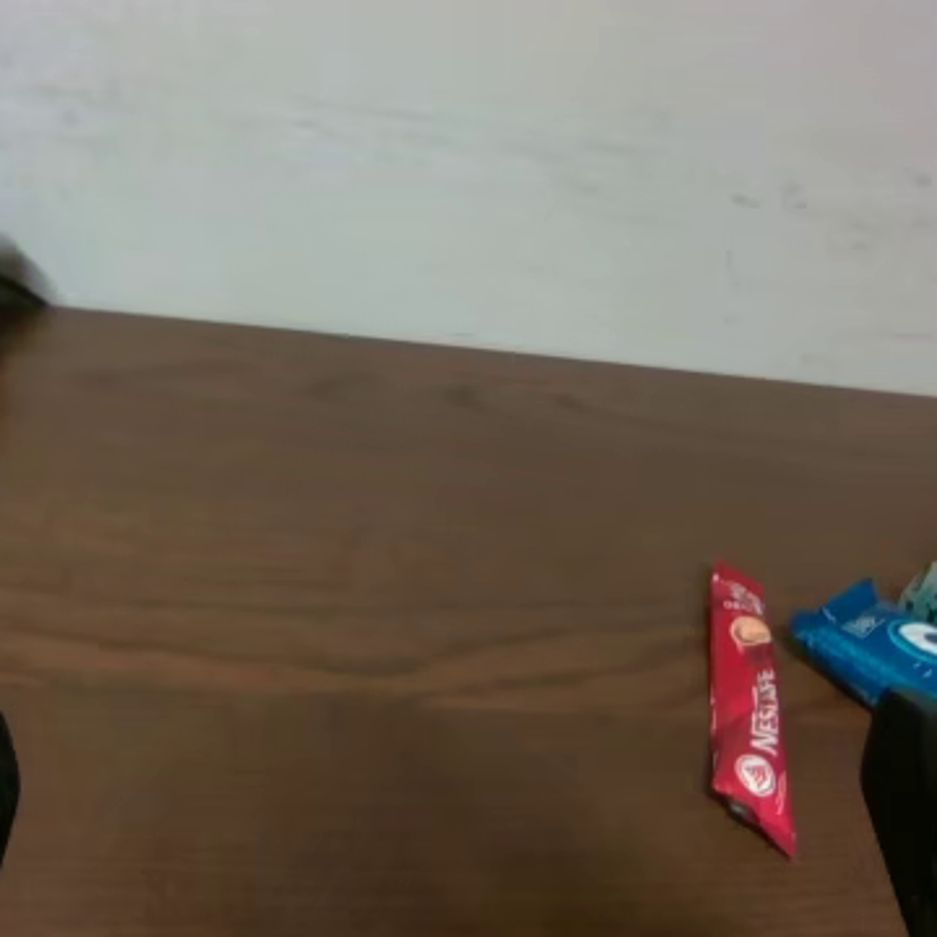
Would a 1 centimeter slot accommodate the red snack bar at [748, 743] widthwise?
no

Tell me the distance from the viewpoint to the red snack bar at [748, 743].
It's 31.8 centimeters away.

